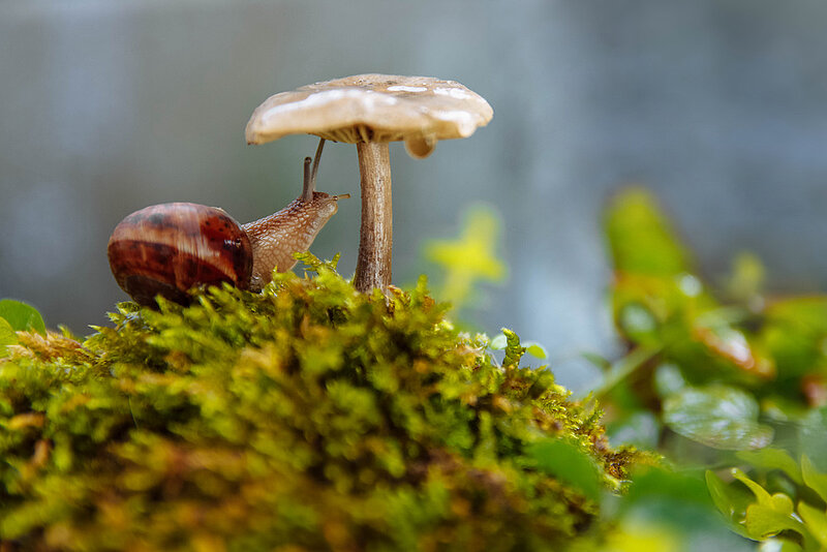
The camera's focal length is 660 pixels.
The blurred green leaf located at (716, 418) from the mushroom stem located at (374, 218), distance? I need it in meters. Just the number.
0.098

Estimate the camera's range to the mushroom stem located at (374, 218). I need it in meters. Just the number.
0.154

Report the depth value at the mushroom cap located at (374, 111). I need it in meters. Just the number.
0.119

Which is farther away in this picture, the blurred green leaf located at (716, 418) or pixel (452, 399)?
blurred green leaf located at (716, 418)

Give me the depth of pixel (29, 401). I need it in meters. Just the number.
0.113

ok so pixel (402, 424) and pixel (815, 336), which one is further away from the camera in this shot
pixel (815, 336)

